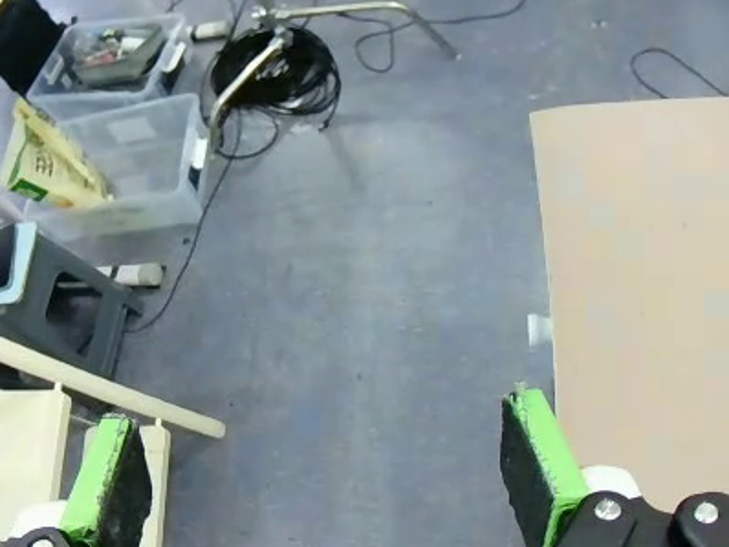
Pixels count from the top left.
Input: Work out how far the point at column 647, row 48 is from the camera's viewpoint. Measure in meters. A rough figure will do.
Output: 1.74 m
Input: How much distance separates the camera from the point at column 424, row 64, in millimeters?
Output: 1883 mm
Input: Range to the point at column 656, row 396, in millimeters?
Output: 488 mm
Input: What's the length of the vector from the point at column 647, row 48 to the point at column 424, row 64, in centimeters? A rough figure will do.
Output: 67 cm
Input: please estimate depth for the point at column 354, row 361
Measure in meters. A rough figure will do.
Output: 1.52 m
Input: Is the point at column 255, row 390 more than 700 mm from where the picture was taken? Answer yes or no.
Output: yes
